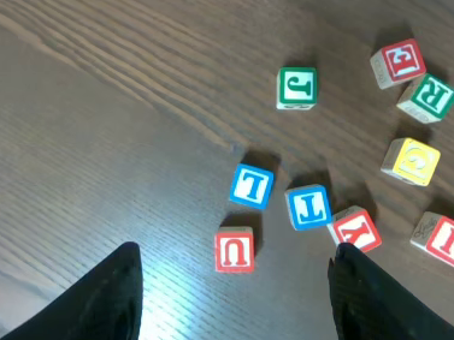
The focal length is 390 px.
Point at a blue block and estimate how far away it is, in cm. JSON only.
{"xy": [252, 182], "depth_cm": 31.1}
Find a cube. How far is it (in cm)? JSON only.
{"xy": [411, 162], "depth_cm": 30.8}
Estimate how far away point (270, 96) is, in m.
0.349
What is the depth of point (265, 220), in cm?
33.8
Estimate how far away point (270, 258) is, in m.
0.336
